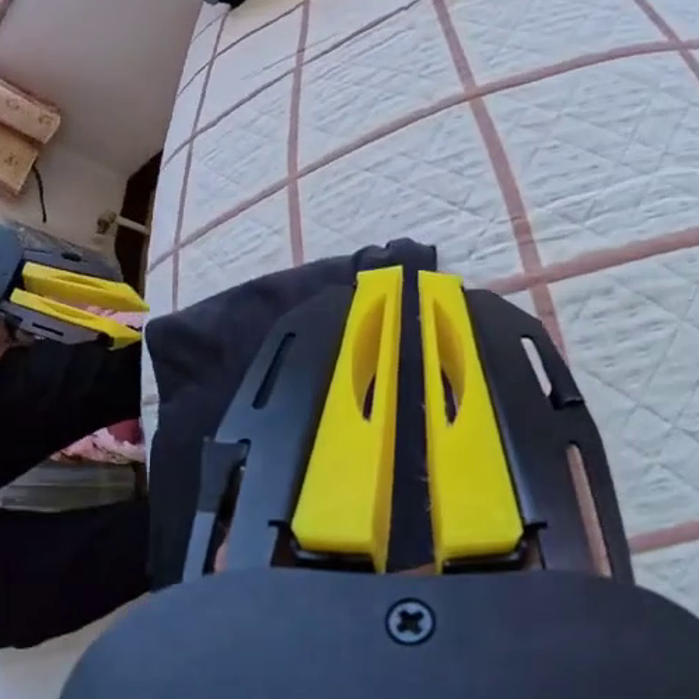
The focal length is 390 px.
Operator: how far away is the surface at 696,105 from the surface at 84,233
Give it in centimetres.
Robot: My estimate is 185.1 cm.
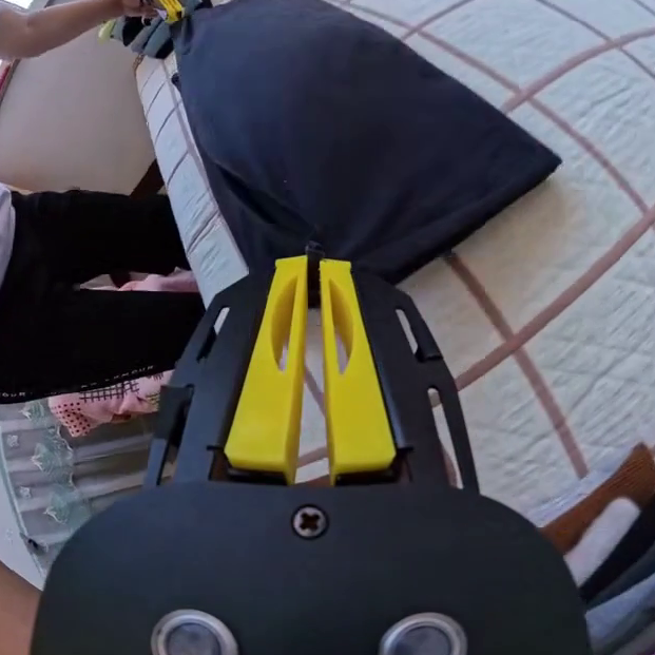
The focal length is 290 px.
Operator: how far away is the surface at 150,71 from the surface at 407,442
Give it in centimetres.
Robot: My estimate is 103.2 cm.
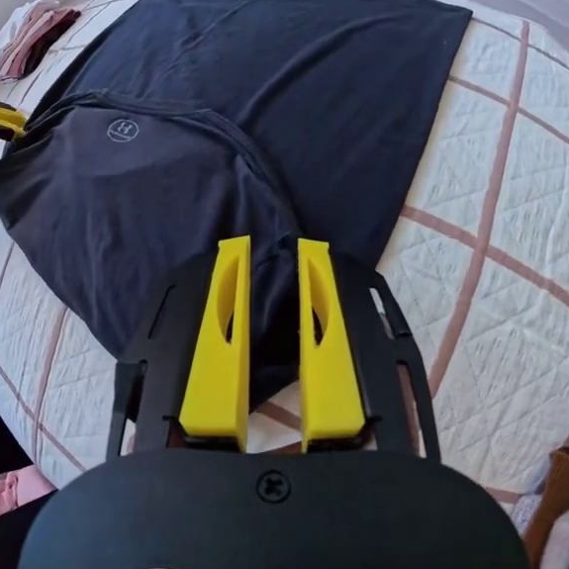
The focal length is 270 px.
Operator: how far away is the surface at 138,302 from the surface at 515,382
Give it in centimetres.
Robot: My estimate is 30.0 cm.
